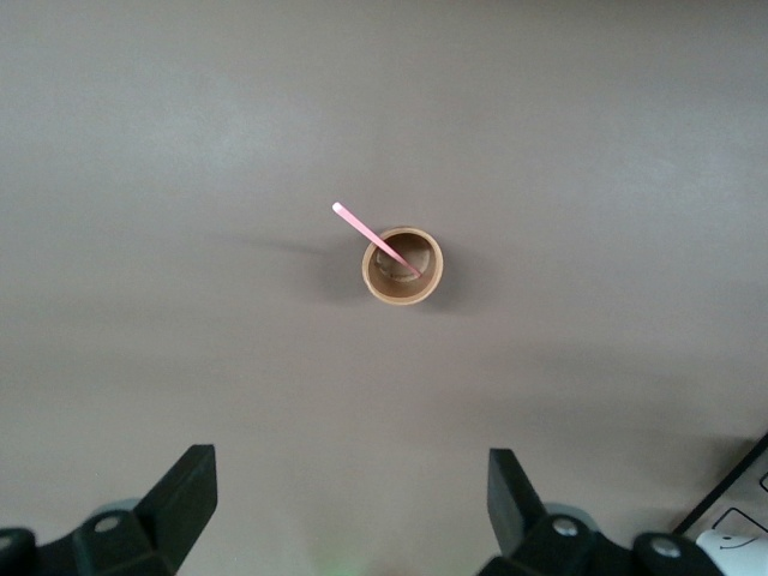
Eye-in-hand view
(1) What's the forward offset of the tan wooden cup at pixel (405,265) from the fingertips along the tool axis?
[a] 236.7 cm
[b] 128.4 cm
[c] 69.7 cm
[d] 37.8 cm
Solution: [d]
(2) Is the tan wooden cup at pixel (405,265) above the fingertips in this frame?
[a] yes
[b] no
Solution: [a]
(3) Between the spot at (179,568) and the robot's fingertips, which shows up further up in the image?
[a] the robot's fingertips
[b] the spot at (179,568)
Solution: [a]
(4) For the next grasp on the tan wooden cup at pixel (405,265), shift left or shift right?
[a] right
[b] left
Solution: [a]
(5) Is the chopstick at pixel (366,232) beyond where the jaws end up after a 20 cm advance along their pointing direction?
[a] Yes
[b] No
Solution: [a]
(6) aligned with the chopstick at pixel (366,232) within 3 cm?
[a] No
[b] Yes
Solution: [a]
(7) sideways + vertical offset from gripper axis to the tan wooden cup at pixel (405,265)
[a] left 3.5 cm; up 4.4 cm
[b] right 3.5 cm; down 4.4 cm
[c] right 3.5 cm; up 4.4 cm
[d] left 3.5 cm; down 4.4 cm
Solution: [c]
